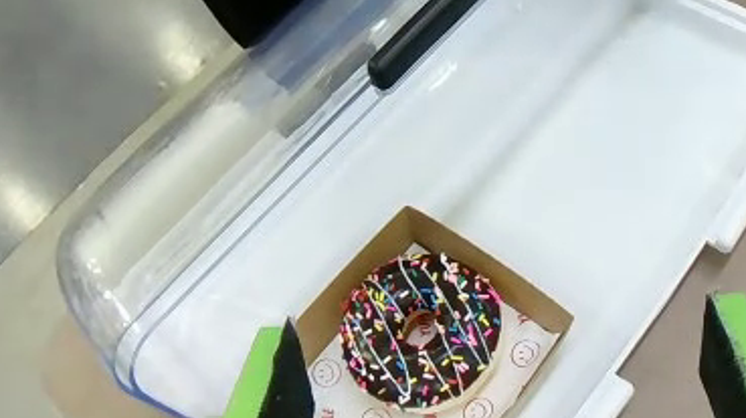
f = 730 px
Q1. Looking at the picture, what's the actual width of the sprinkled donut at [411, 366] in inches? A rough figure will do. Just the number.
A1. 4

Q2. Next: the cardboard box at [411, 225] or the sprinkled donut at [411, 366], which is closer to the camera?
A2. sprinkled donut

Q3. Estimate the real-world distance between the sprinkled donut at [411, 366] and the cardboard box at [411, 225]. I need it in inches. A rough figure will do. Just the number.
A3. 4

